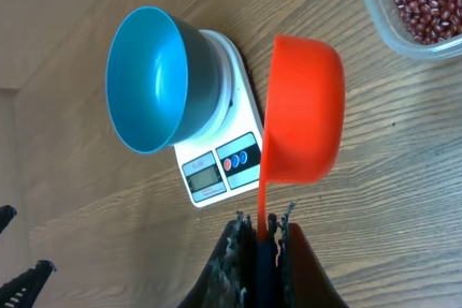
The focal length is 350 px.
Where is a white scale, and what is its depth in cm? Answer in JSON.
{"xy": [219, 154], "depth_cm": 43.4}
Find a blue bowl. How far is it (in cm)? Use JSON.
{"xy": [162, 66], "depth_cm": 46.6}
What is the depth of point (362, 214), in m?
0.343
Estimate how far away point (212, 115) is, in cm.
40.8
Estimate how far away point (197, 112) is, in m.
0.373
